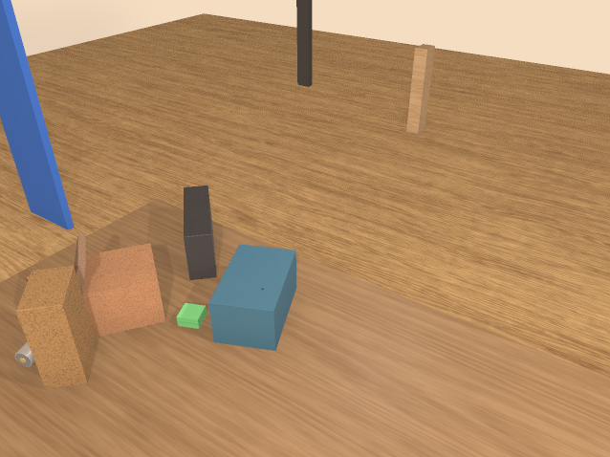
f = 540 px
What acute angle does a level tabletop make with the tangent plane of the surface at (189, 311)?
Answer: roughly 0 deg
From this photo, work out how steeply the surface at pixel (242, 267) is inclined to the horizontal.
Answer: roughly 0 deg
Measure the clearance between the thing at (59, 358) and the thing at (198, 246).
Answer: roughly 0.18 m
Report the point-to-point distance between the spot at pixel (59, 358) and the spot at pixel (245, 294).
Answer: roughly 0.25 m
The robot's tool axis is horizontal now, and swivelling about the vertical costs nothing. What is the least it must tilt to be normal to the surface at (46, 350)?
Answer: roughly 0 deg
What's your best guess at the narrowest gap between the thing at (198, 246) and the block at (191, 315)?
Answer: roughly 0.08 m
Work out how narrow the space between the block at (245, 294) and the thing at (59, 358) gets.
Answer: roughly 0.17 m
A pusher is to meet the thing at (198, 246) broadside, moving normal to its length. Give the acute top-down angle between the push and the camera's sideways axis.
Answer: roughly 10 deg
